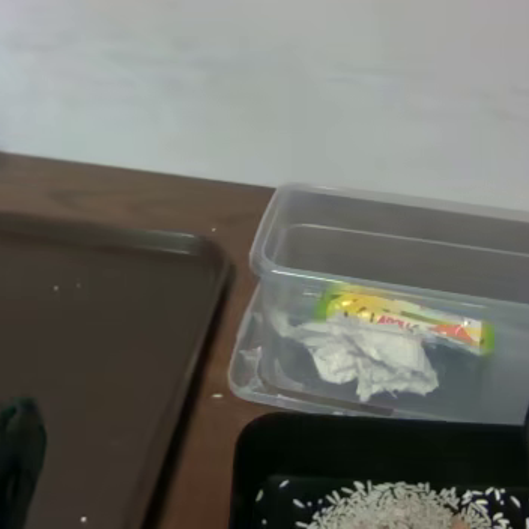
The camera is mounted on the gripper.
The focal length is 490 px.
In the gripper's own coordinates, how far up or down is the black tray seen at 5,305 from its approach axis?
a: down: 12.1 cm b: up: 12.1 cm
a
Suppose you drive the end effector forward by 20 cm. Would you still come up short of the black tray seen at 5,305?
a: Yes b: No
a
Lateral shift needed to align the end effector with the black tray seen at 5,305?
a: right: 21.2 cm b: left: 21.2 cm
b
